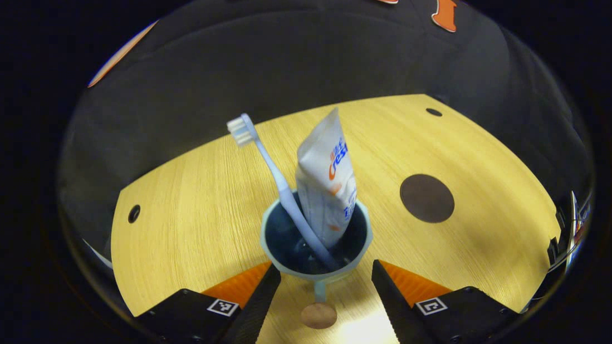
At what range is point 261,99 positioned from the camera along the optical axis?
0.376 m

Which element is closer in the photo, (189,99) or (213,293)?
(213,293)

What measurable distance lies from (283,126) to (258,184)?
187mm

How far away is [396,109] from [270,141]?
384 mm

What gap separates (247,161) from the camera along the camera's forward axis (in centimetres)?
36.7

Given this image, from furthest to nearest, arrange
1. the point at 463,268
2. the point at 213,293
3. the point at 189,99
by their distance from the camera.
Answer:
the point at 189,99 > the point at 463,268 > the point at 213,293

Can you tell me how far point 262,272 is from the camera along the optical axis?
0.114m

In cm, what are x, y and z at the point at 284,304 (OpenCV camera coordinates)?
(-3.3, 18.3, 16.1)

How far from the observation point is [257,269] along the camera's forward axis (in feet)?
0.389

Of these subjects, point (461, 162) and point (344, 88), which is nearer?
point (461, 162)

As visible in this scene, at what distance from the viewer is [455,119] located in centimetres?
42.2

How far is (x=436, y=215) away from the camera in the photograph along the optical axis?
21.6cm

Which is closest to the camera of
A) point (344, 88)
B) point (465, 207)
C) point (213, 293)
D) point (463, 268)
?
point (213, 293)

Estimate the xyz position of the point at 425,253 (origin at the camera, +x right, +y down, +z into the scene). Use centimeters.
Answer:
(16.3, 12.5, 17.9)

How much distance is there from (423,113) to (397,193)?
1.245 feet

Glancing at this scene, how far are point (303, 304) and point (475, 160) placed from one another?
493mm

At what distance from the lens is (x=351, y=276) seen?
178 mm

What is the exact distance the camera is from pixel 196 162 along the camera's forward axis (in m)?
0.387

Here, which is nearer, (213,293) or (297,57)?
(213,293)

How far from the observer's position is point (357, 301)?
0.152m

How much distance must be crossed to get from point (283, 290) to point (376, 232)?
153 millimetres

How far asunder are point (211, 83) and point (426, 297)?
1.518 feet

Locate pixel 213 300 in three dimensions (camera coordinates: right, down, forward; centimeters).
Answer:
(-5.4, 7.6, 6.2)
